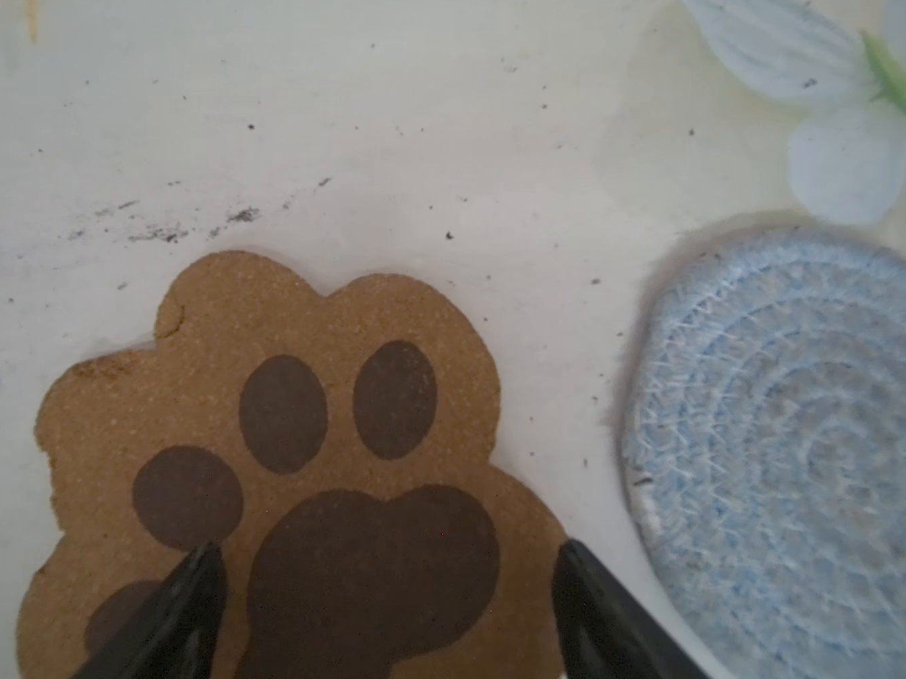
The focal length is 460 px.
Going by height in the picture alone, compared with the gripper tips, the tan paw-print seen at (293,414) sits higher.
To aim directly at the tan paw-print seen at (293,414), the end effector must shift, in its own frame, up.
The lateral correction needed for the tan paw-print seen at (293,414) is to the left.
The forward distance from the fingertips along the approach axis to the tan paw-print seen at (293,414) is 0.024m.
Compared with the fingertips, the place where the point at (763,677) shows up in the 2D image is lower.
